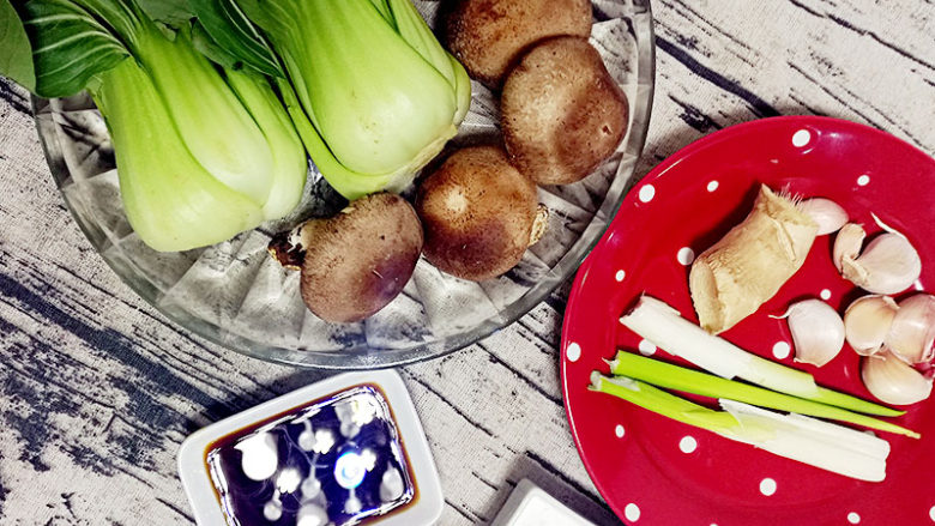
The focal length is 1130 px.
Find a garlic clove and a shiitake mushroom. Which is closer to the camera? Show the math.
Garlic clove: at (884, 265), depth ≈ 43.2 cm
Shiitake mushroom: at (354, 257), depth ≈ 38.0 cm
Depths: 38.0 < 43.2
Answer: shiitake mushroom
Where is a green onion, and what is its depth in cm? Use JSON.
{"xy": [737, 392], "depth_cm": 44.1}
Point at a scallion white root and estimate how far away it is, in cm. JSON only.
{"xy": [762, 429], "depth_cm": 43.9}
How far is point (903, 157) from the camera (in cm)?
42.8
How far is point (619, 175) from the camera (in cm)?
40.9
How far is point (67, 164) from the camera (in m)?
0.399
